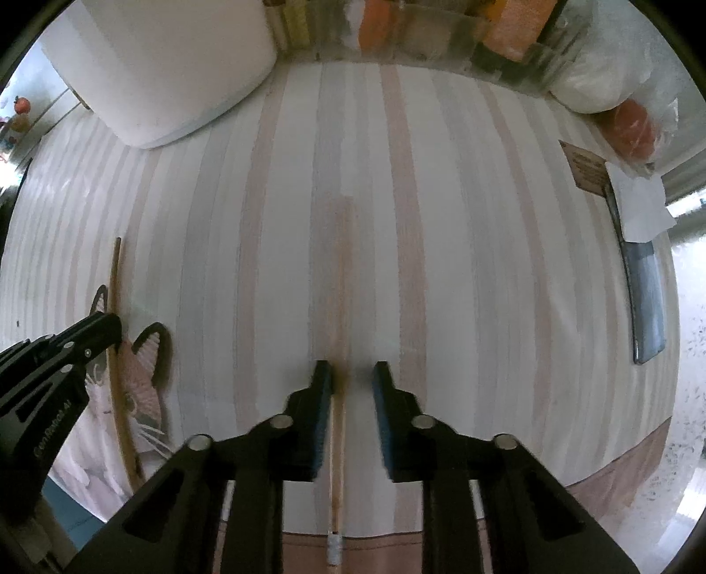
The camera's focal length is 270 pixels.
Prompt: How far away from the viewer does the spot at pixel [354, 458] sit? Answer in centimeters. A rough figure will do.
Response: 11 cm.

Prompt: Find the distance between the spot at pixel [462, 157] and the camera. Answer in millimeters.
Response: 129 mm.

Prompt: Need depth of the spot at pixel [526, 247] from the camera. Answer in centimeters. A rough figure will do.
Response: 12 cm.

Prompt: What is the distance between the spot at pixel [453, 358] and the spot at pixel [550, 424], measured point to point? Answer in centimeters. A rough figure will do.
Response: 8 cm.

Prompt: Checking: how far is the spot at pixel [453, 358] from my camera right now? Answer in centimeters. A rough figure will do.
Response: 12 cm.

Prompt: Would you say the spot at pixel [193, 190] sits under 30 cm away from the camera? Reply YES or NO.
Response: YES.

